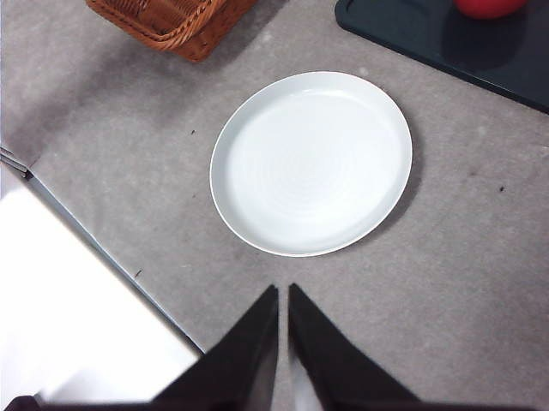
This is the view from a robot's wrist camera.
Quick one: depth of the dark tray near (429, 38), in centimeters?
Approximately 37.4 cm.
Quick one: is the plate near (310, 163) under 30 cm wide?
Yes.
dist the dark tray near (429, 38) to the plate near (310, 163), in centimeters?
Approximately 16.7 cm.
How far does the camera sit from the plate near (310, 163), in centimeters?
Approximately 36.3 cm.
